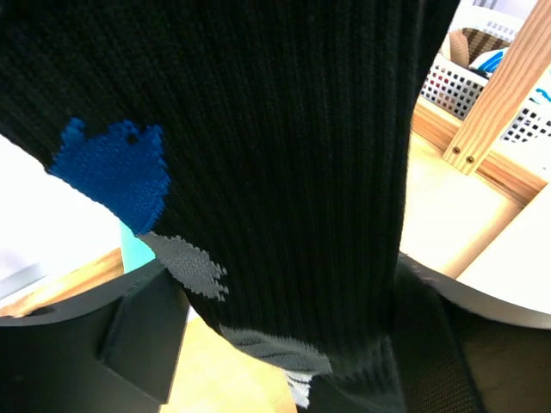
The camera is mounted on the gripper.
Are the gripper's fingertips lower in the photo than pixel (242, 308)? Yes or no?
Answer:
No.
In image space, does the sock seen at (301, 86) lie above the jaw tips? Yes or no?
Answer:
Yes.
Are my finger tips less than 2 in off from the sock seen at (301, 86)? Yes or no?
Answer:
No.
